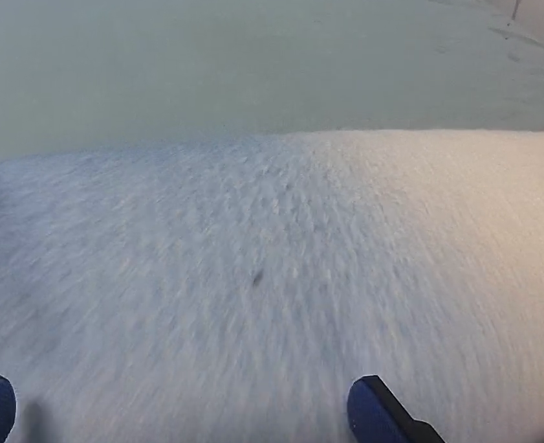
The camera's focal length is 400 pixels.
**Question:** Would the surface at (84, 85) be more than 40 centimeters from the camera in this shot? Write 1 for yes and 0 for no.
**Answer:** 0

